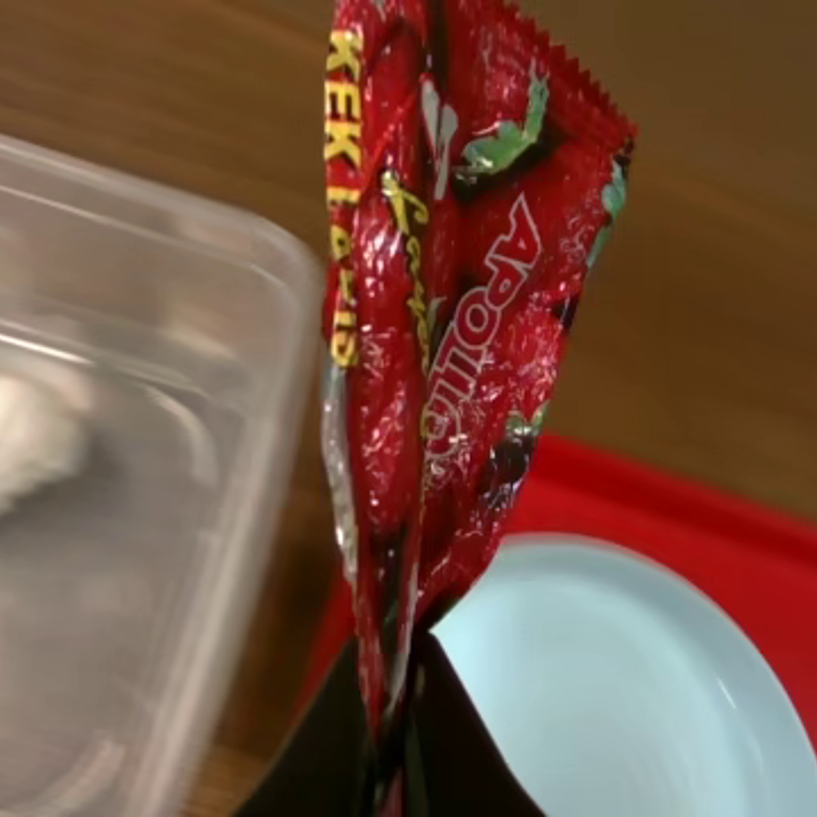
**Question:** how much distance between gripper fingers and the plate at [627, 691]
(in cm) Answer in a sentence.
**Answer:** Measured at the fingertips, my distance to the plate is 19.8 centimeters.

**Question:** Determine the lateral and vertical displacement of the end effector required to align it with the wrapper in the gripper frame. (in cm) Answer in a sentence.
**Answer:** The gripper is lined up with the wrapper once it moves 1.1 centimeters right and 6.3 centimeters up.

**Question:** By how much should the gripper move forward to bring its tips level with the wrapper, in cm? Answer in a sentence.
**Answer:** Measured along the approach axis, the fingertips are short of the wrapper by 2.2 centimeters.

